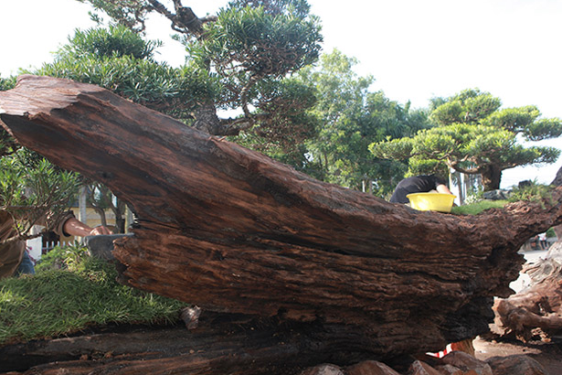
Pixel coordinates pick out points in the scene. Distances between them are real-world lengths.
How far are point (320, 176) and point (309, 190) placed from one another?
9.17m

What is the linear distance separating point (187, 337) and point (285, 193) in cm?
100

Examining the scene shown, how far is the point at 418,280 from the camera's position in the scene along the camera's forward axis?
2.52 m

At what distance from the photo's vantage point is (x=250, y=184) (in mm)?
1902

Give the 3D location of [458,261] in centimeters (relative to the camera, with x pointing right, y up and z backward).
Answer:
(134, -56, -280)

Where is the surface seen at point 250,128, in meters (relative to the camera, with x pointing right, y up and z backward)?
(-0.51, 0.99, -6.22)

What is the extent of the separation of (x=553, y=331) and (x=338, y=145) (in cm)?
979

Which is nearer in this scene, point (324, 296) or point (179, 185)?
point (179, 185)

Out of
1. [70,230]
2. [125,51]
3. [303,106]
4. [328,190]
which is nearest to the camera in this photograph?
[328,190]

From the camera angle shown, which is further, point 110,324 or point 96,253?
point 96,253

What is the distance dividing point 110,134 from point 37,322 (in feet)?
3.33

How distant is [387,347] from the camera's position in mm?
2493

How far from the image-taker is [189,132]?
176 centimetres

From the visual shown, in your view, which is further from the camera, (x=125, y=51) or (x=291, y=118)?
(x=291, y=118)

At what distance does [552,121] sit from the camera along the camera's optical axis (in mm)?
6660

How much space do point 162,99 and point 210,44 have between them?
113 centimetres

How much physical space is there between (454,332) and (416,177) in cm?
168

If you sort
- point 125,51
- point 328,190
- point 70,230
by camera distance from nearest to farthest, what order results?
point 328,190 → point 70,230 → point 125,51

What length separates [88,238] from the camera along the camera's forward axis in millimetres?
2503

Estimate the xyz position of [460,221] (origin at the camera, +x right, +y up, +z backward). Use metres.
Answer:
(1.35, -0.26, -2.78)

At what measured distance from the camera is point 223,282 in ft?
6.43

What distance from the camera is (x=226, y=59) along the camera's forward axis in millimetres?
5017

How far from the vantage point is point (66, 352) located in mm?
1782
